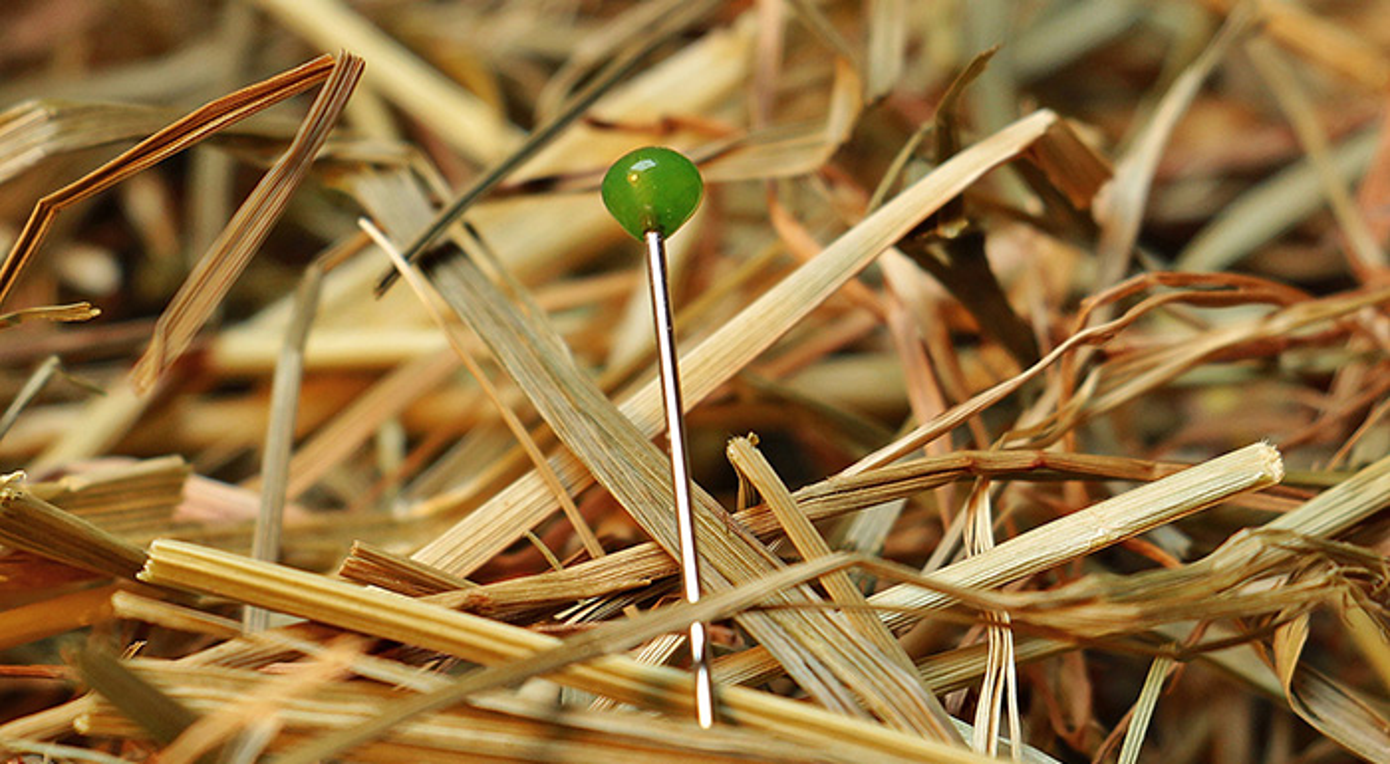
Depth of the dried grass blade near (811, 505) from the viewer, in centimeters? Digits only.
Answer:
7
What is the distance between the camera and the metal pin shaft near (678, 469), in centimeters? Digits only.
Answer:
7
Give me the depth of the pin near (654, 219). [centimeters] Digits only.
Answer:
7
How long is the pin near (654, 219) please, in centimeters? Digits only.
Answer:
3
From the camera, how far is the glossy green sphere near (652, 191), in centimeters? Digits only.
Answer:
7
